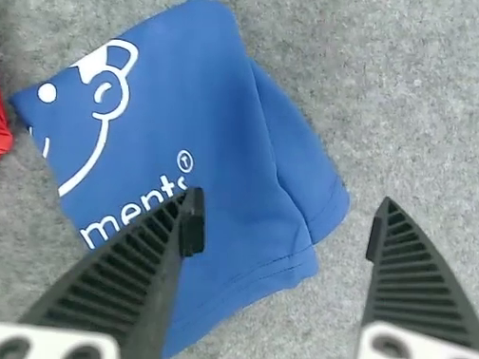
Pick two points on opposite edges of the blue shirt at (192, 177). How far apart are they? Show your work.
Real size ≈ 16.8 cm
Endpoints: (113, 39), (261, 297)
Size in the image = √((261 - 113)² + (297 - 39)²) = 297 px
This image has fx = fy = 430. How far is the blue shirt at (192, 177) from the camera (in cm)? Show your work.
Depth = focal length × real size / size in the image = 430 × 16.8 / 297 = 24.3 cm
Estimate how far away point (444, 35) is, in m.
0.340
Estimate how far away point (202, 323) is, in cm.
23.9
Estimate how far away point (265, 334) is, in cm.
27.6
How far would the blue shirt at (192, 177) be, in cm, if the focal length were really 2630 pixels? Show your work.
Depth = focal length × real size / size in the image = 2630 × 16.8 / 297 = 148.8 cm
